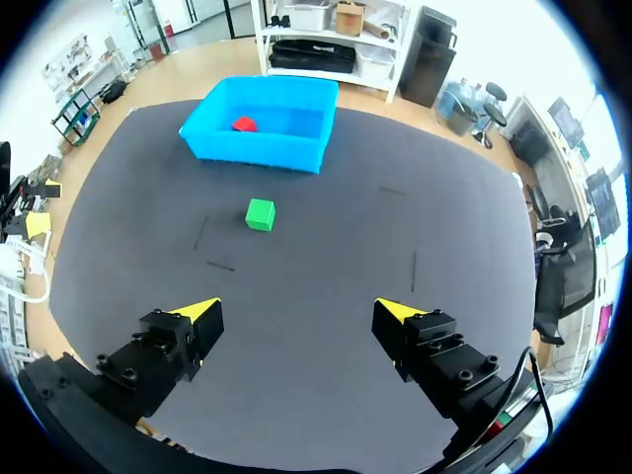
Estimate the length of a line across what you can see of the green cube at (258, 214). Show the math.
Actual span ≈ 3.5 cm
Edge pixels: (246, 211), (273, 218)
Apparent span = sqrt((273 - 246)^2 + (218 - 211)^2) = 28 px
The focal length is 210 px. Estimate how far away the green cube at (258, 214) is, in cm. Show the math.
Depth = focal length * actual span / apparent span = 210 * 3.5 / 28 = 26.2 cm
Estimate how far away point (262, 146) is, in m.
0.266
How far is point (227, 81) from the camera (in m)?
0.307
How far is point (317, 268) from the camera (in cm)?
25.9
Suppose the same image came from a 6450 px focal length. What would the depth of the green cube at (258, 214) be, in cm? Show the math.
Depth = focal length * actual span / apparent span = 6450 * 3.5 / 28 = 806.2 cm
